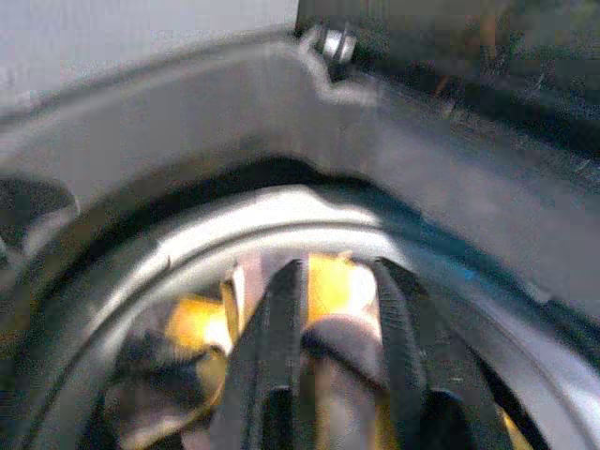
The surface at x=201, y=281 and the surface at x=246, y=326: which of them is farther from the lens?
surface at x=201, y=281
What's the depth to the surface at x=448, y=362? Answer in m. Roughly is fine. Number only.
0.07
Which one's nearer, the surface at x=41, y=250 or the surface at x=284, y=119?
surface at x=41, y=250
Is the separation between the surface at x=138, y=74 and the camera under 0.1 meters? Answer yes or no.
No.
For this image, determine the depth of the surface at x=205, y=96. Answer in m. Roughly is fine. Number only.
0.26
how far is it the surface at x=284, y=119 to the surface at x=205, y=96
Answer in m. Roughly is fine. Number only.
0.06
